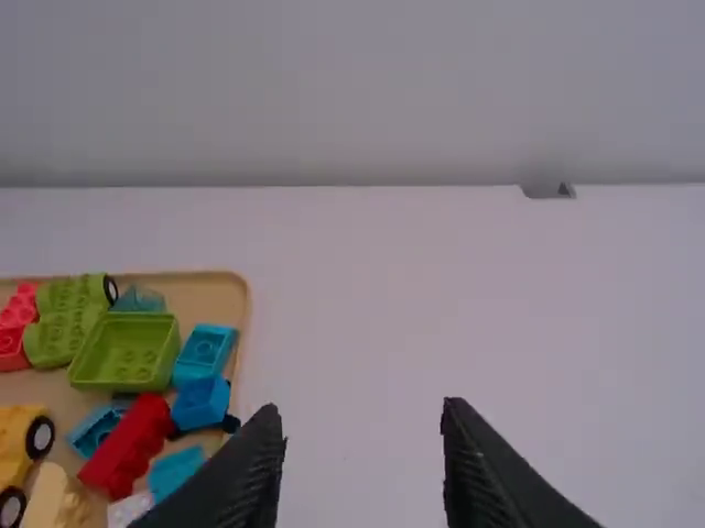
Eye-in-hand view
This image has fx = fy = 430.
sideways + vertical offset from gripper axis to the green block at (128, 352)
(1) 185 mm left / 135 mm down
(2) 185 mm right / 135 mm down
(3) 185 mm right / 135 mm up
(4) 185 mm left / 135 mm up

(1)

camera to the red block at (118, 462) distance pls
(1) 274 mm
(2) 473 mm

(1)

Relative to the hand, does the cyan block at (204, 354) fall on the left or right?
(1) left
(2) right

(1)

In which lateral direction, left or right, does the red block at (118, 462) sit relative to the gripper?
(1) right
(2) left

(2)

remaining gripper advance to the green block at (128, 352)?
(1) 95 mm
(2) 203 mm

(2)

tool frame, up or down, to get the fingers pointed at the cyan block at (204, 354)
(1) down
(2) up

(1)

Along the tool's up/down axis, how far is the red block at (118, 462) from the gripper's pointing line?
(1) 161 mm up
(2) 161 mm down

(2)

